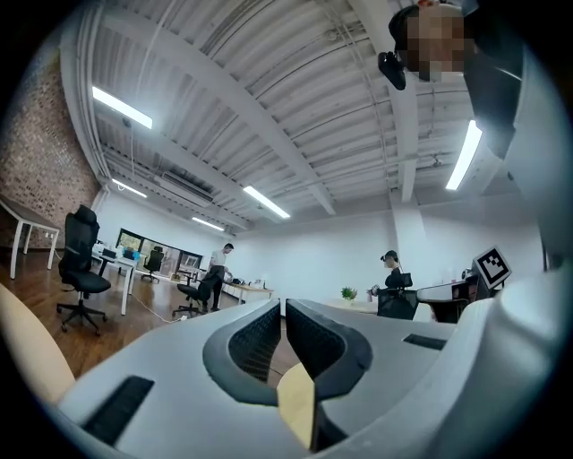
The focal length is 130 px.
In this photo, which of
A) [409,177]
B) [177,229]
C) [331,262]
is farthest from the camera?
[177,229]

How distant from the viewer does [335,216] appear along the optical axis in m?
3.190

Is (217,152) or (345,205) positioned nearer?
(217,152)

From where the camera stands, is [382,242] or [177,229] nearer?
[382,242]

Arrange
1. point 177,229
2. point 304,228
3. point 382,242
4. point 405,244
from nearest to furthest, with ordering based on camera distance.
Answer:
point 405,244, point 382,242, point 304,228, point 177,229

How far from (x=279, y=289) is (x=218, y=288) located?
5.212 ft

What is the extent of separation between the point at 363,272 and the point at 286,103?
10.183 feet

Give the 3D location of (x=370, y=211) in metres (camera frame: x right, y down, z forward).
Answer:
(1.841, -0.359, 2.711)

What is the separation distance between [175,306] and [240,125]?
3614 millimetres

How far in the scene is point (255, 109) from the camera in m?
1.306

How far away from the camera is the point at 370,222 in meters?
2.695

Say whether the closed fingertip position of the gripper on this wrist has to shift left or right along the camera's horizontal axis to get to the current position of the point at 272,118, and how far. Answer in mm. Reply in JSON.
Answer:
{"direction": "left", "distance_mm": 197}

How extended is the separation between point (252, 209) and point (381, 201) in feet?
11.815

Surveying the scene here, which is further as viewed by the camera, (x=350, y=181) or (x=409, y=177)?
(x=350, y=181)

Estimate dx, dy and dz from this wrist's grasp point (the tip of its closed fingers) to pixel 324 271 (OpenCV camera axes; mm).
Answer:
(853, 951, 2848)

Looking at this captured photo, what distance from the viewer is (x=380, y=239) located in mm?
2454

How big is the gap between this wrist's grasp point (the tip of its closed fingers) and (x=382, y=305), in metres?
1.831

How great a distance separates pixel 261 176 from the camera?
2.726 meters

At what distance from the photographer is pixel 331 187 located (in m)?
2.762

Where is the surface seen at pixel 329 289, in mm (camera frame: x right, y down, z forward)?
(939, 1351, 2735)

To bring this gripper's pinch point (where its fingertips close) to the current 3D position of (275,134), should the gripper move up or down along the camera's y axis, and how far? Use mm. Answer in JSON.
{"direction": "up", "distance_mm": 1270}

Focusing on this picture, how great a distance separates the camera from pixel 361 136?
5.194 ft

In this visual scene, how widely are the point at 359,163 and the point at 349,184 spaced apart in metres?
0.564

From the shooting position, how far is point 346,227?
9.813ft

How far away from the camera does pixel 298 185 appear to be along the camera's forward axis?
2.859m

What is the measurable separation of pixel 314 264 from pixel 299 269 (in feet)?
1.434

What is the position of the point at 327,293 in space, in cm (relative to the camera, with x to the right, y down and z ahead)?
(88.3, 145.2, 272.8)
